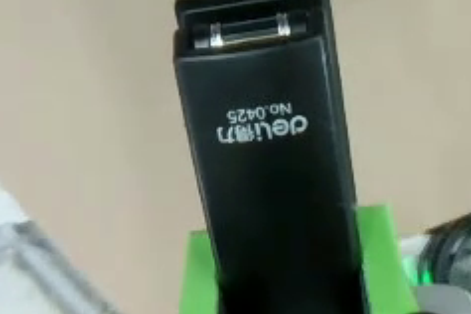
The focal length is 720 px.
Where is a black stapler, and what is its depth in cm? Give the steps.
Pixel: (271, 227)
Edge pixels: (211, 245), (360, 225)
Size in the image = √((360 - 211)² + (245 - 225)²) = 150 px
Physical size ≈ 2.8 cm
Distance from the camera = focal length × physical size / size in the image = 720 × 2.8 / 150 = 13.4 cm
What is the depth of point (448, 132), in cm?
49.6
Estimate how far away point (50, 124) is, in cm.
47.0
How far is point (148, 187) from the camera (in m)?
0.499
